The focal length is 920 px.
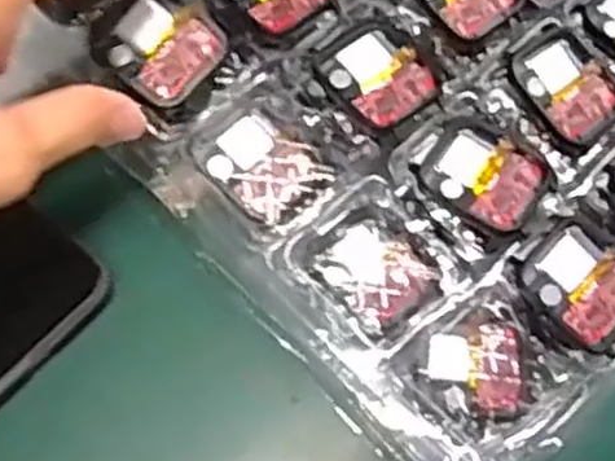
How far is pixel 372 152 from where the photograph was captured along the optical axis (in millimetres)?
344

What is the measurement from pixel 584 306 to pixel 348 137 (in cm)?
10.6

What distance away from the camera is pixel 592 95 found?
1.125ft

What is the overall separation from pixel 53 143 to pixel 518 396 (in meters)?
0.17

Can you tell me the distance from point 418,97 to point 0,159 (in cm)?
14.8

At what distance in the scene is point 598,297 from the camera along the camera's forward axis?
0.32m

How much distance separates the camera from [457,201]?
32.6 centimetres

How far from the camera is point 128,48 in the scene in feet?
1.11

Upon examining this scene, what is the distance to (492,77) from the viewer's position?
35.3 cm

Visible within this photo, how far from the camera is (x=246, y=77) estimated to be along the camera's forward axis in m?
0.35

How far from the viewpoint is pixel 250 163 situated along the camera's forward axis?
13.61 inches

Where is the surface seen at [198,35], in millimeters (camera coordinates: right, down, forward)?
(-39, -70, 339)

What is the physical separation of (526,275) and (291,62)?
0.390 feet

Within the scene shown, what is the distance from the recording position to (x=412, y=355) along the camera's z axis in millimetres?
318

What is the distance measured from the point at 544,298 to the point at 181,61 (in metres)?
0.15

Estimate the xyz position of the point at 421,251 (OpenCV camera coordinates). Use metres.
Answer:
(0.042, 0.008, 0.334)

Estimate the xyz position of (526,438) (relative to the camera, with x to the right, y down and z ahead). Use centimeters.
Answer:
(7.4, 7.0, 30.4)

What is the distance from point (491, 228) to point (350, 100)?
7.0 cm
